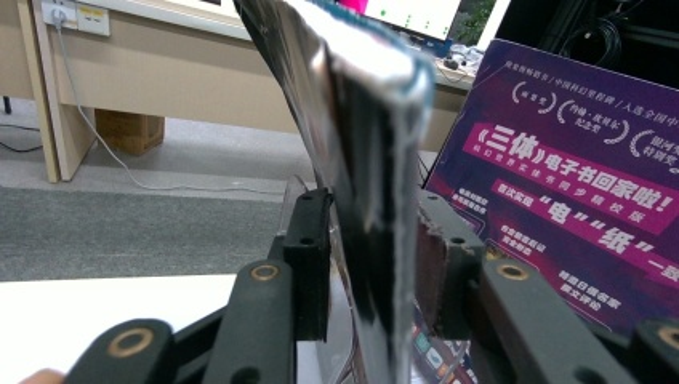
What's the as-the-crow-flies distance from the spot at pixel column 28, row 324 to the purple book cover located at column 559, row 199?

38.2cm

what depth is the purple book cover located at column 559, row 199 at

21.1cm

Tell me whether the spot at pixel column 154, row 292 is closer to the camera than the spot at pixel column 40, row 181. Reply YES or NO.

YES

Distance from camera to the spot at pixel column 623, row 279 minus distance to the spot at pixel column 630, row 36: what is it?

-86.8cm

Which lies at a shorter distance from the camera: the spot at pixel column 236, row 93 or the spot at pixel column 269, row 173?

The spot at pixel column 236, row 93

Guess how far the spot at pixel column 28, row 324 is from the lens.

25.8cm

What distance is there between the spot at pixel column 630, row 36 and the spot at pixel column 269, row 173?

154.2cm

